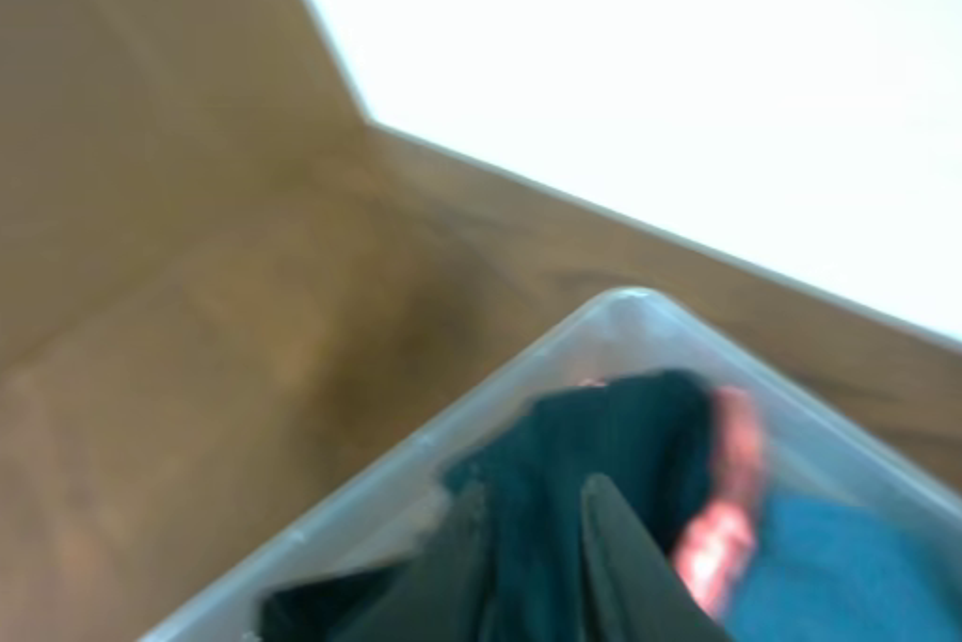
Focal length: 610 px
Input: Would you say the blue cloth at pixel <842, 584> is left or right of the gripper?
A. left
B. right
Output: B
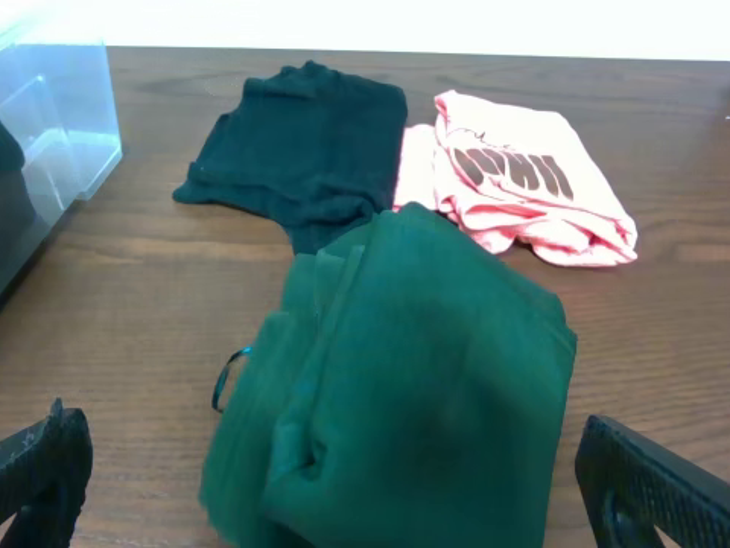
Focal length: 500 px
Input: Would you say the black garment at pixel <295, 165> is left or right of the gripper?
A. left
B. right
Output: A
